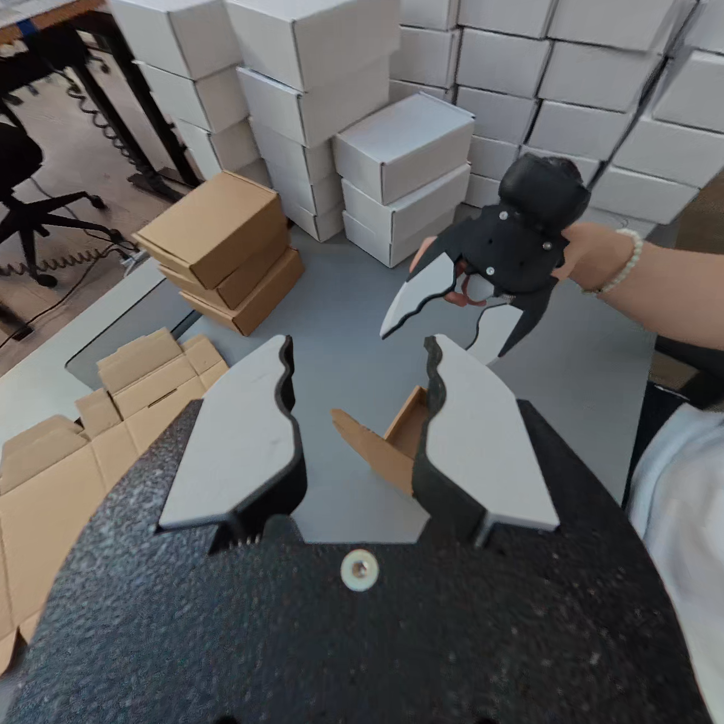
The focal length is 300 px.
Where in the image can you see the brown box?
(391, 439)

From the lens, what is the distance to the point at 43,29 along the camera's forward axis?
102.1 cm

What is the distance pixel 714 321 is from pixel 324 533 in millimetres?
434

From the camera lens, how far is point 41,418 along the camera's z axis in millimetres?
402

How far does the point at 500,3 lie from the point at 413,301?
37.5 centimetres

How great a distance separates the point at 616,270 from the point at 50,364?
0.707m

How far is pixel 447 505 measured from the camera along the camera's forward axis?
0.068 metres

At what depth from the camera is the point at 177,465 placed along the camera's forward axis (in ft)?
0.230

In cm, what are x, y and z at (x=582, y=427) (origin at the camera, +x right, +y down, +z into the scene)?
(25.7, 7.6, 35.5)

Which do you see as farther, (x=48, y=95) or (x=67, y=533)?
(x=48, y=95)

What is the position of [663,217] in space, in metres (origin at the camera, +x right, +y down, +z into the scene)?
(0.413, -0.199, 0.417)

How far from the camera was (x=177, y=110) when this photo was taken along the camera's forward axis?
16.11 inches

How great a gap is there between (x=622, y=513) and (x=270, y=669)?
0.224 ft

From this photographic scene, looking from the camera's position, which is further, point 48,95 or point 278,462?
point 48,95

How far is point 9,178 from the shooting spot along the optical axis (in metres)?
1.297

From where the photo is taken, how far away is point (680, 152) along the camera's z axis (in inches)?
14.17

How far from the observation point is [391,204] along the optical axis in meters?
0.399

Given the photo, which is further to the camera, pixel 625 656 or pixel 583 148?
pixel 583 148
